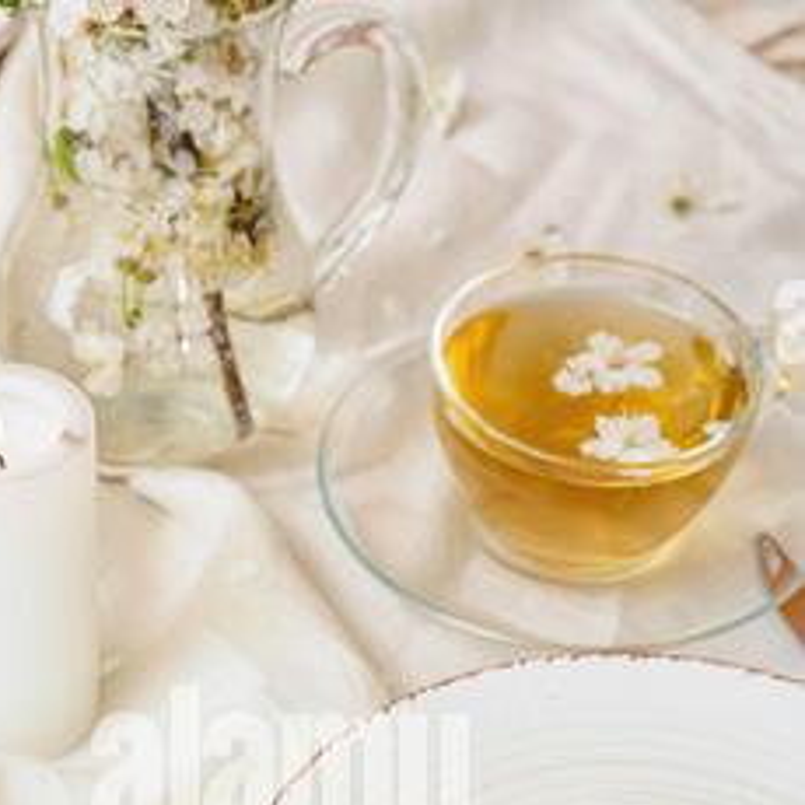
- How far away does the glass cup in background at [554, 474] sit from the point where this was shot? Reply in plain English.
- Seen from the camera, the glass cup in background at [554, 474] lies at a depth of 93.1 centimeters.
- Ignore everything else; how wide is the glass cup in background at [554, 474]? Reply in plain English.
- The real width of the glass cup in background at [554, 474] is roughly 8.5 centimeters.
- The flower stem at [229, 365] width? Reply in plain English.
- The width of the flower stem at [229, 365] is 0.5 centimeters.
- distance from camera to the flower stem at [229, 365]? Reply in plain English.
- From the lens, the flower stem at [229, 365] is about 98.4 centimeters away.
